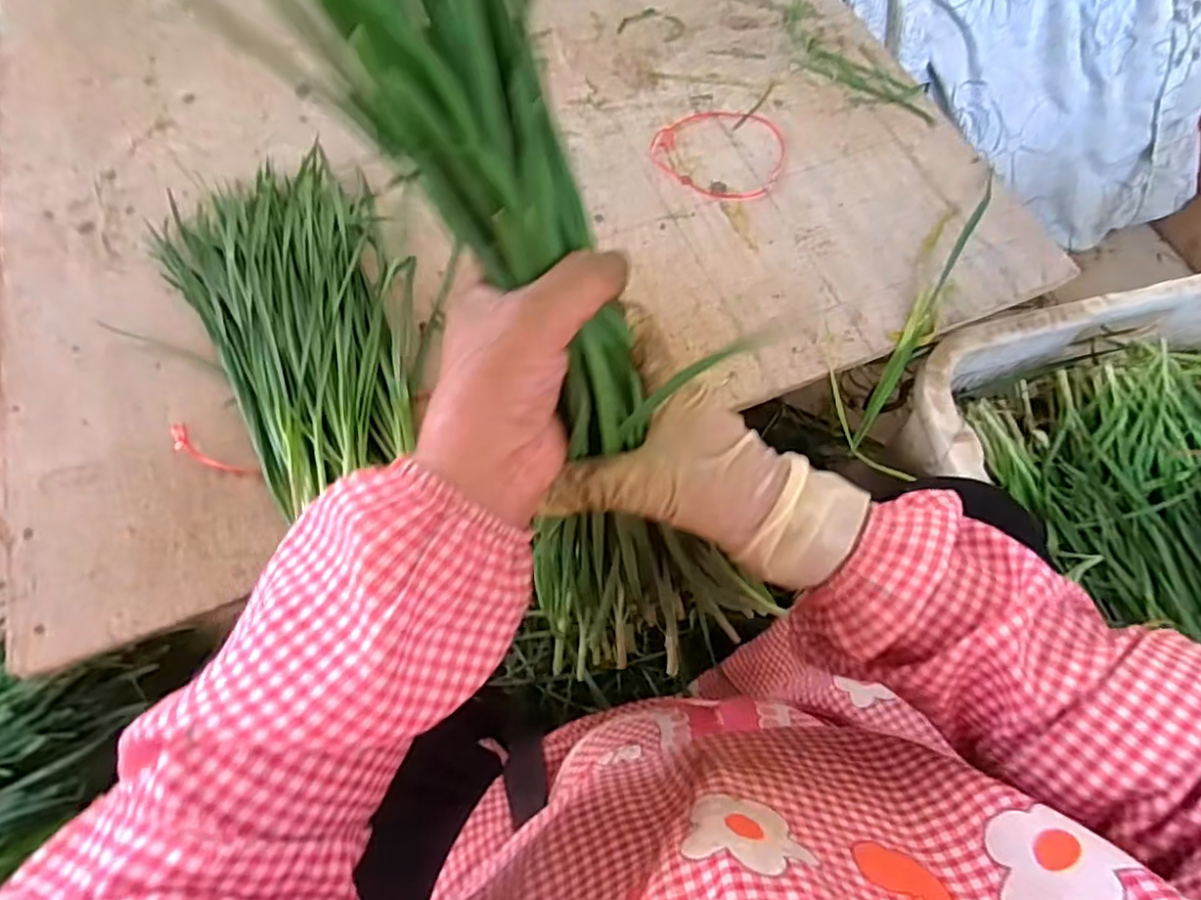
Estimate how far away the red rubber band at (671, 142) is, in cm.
62.7
